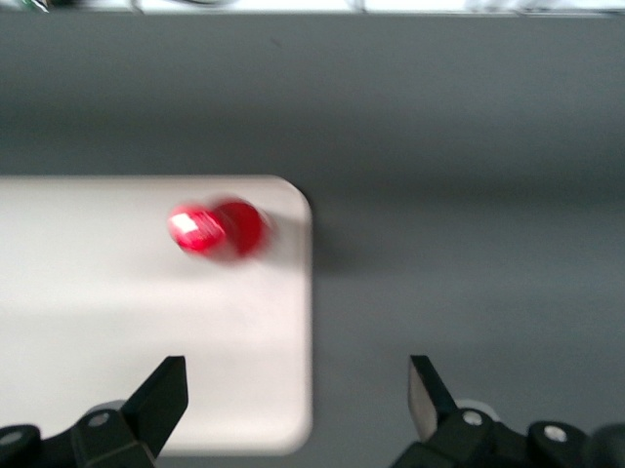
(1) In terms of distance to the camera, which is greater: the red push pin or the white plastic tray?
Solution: The more distant is the white plastic tray.
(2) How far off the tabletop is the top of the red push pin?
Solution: It reaches 0.135 m.
